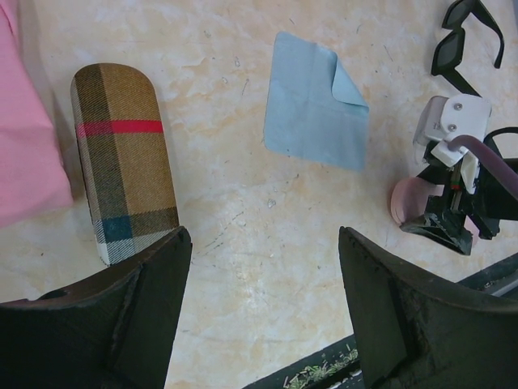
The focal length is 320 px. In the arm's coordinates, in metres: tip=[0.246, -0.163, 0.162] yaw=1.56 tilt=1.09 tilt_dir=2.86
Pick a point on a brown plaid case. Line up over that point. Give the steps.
Brown plaid case: at (121, 162)
Spot straight below the gripper: (192, 239)
Gap right in the picture ≈ -0.064 m
Gap up in the picture ≈ 0.054 m
Picture right, in the arm's axes = (cos(yaw), sin(yaw)) = (cos(1.56), sin(1.56)) = (0.011, 1.000)
Picture up, in the arm's axes = (-sin(yaw), cos(yaw)) = (-1.000, 0.011)
Move = gap right · picture right + gap up · picture up = -0.064 · (0.011, 1.000) + 0.054 · (-1.000, 0.011) = (-0.055, -0.063) m
Goal = tip + move = (0.246, -0.163) + (-0.055, -0.063) = (0.191, -0.226) m
Length of the move = √((-0.055)² + (-0.063)²) = 0.084 m
Already lined up (within 0.02 m)? 0.084 ≥ 0.02, so no
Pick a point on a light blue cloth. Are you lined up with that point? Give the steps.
Light blue cloth: at (312, 109)
Spot straight below the gripper: (192, 239)
Gap right in the picture ≈ 0.128 m
Gap up in the picture ≈ 0.145 m
Picture right, in the arm's axes = (cos(yaw), sin(yaw)) = (cos(1.56), sin(1.56)) = (0.011, 1.000)
Picture up, in the arm's axes = (-sin(yaw), cos(yaw)) = (-1.000, 0.011)
Move = gap right · picture right + gap up · picture up = 0.128 · (0.011, 1.000) + 0.145 · (-1.000, 0.011) = (-0.144, 0.130) m
Goal = tip + move = (0.246, -0.163) + (-0.144, 0.130) = (0.102, -0.033) m
Length of the move = √((-0.144)² + 0.130²) = 0.194 m
Lined up (within 0.02 m)? 0.194 ≥ 0.02, so no
